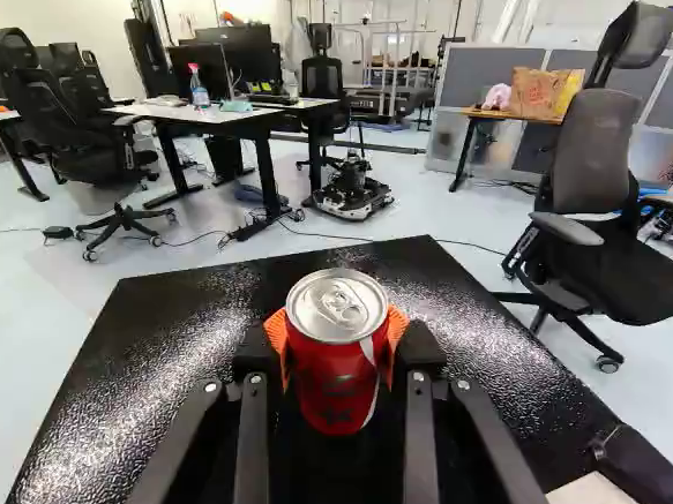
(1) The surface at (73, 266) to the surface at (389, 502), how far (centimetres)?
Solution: Somewhere around 231.0 centimeters.
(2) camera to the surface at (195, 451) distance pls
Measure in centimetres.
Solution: Roughly 9.8 centimeters from the viewpoint.
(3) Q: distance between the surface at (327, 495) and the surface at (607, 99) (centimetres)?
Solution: Around 142.1 centimeters, point to point.
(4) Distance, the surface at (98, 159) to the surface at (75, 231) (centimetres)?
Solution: The distance is about 93.7 centimeters.
